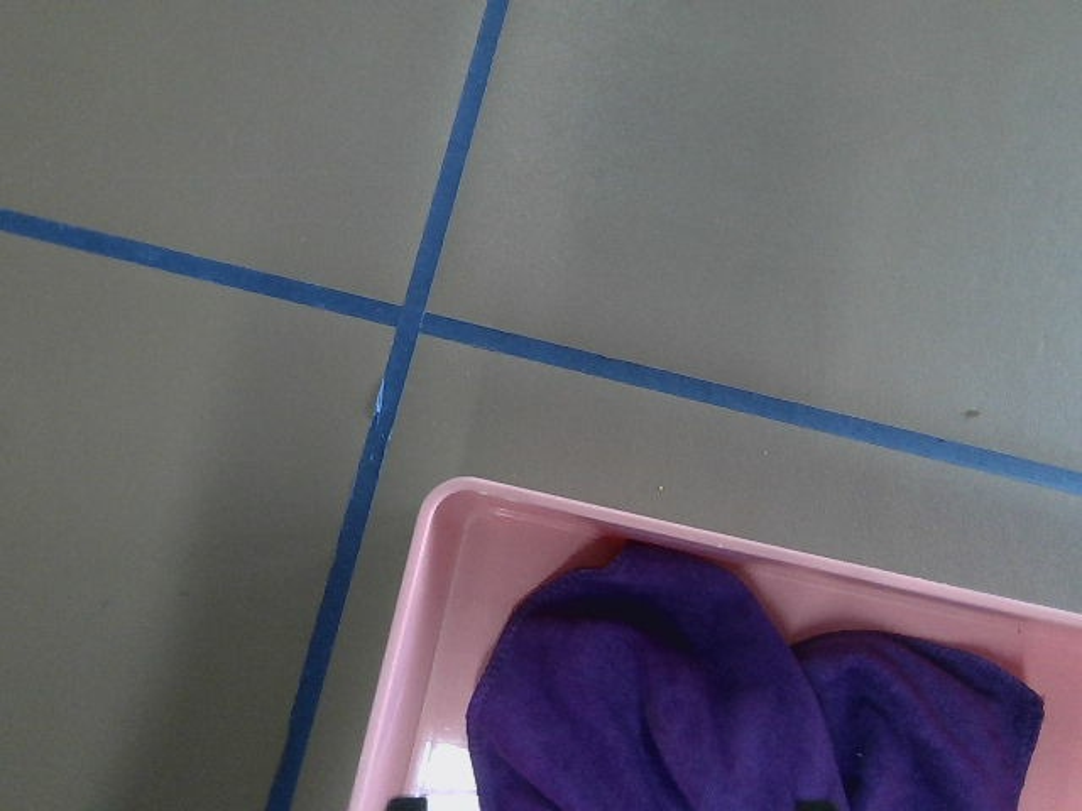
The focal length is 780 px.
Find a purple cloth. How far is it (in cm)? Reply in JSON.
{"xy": [639, 688], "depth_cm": 32.2}
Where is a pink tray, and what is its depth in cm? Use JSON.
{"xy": [491, 541], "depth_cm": 34.6}
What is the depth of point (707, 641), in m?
0.335
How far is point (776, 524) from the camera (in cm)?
35.5
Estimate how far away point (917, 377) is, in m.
0.366
